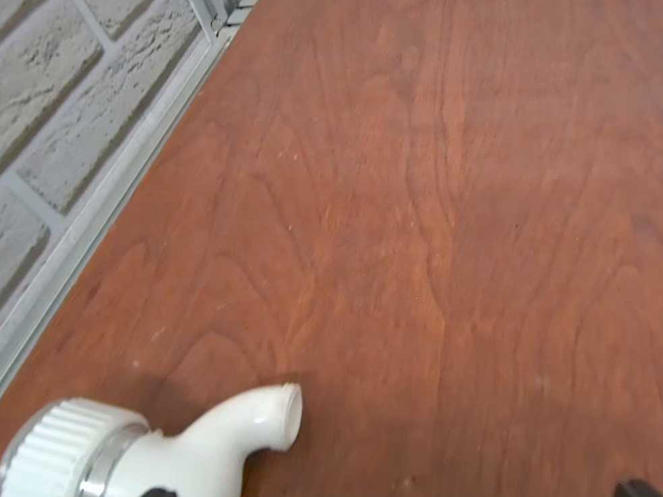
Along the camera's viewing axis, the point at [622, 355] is 6.3 in out.
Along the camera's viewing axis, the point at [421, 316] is 7.6 in out.
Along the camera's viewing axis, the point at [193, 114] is 13.7 in out.
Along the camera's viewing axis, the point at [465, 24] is 12.1 in out.
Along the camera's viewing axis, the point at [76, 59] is 13.5 in out.
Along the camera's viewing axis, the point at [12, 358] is 11.9 in out.
